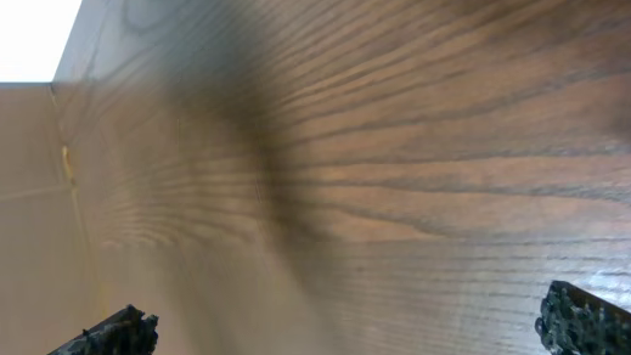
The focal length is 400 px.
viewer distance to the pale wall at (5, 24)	58.3 cm
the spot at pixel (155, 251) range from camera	50.3 cm
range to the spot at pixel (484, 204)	16.1 cm
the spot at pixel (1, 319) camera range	75.4 cm
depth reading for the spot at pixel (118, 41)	46.8 cm
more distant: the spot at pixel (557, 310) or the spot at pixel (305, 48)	the spot at pixel (305, 48)
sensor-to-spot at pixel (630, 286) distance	12.6 cm
